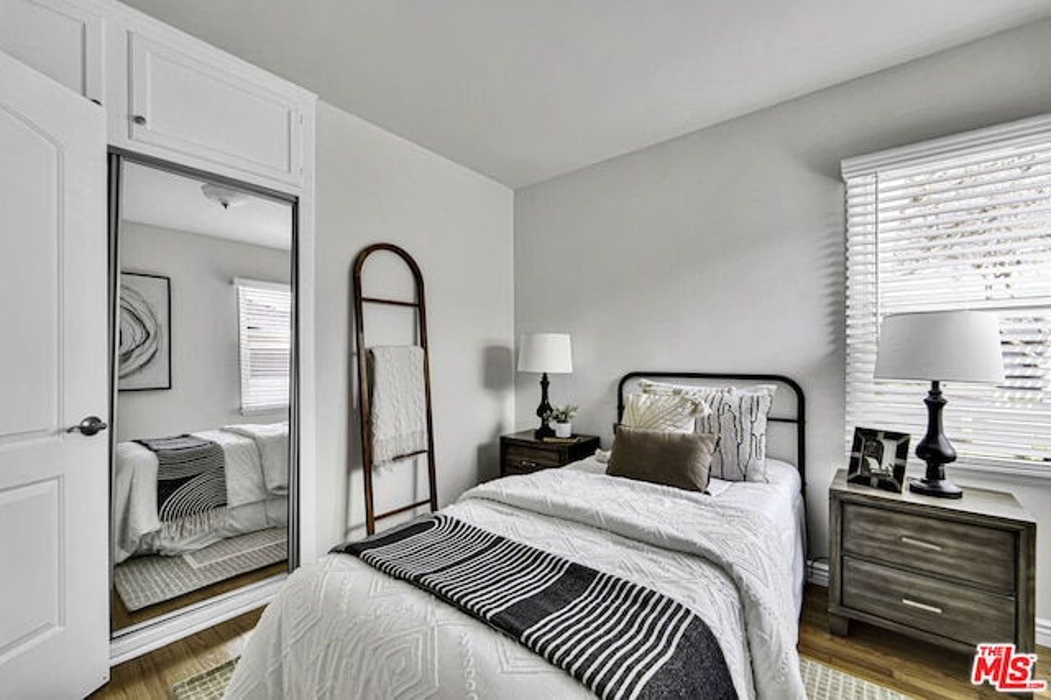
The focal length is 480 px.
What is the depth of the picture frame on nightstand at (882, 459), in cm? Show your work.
Edges: (884, 430), (874, 488)
Physical size ≈ 25.7 cm
Apparent size = sqrt((884 - 874)^2 + (488 - 430)^2) = 59 px
Distance from the camera = focal length * physical size / apparent size = 480 * 25.7 / 59 = 209.1 cm
